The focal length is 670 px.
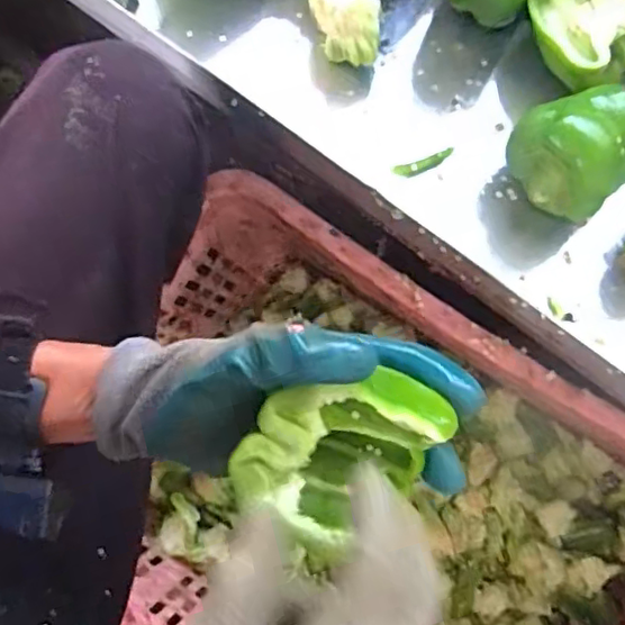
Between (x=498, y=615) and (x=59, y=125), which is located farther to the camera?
(x=498, y=615)

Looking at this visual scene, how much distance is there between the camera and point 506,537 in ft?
2.039

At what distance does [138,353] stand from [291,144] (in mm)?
203

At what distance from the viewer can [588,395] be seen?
45.6cm

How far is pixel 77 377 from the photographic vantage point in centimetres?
34.0

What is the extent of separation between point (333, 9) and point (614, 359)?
0.931 feet

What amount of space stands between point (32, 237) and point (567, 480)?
0.543 metres

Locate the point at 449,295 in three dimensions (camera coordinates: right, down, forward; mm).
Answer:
(99, -12, 477)

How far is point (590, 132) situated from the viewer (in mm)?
376

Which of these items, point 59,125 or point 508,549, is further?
point 508,549

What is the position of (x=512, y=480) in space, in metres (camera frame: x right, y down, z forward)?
(0.188, 0.158, 0.619)

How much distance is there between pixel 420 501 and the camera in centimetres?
61.7

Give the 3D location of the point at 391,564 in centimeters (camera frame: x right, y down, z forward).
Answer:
(3.0, 9.4, 24.6)

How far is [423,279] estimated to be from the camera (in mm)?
484

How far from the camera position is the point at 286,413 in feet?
1.005

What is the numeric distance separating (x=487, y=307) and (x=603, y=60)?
0.173 m

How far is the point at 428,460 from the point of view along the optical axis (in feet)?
1.136

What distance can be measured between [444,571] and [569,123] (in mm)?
427

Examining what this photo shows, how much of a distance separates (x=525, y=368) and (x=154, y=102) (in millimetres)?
298

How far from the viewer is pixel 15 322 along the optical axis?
0.343 metres
